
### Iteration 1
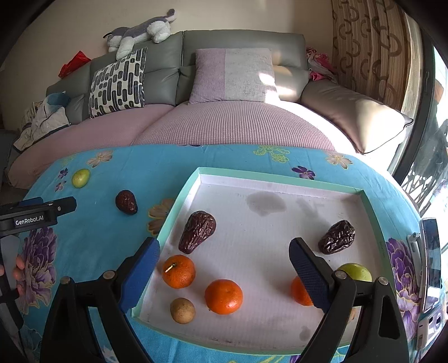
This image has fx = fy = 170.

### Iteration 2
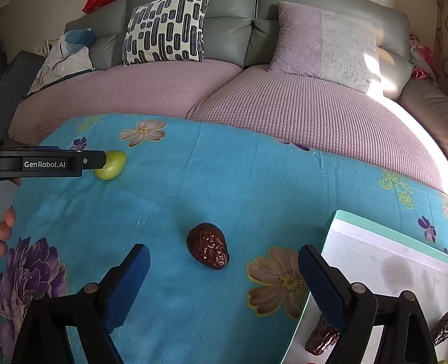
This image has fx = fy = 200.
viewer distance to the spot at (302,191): 0.235m
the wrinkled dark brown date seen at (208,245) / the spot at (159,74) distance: 0.599m
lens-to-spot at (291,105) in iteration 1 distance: 0.636m
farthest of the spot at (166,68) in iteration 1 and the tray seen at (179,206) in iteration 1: the spot at (166,68) in iteration 1
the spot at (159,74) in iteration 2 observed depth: 0.565m
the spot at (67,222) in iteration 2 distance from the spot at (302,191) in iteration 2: 0.303m
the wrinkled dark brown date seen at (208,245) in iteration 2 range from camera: 0.167m
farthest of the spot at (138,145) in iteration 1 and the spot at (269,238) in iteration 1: the spot at (138,145) in iteration 1
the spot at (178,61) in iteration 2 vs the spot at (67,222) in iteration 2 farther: the spot at (178,61) in iteration 2
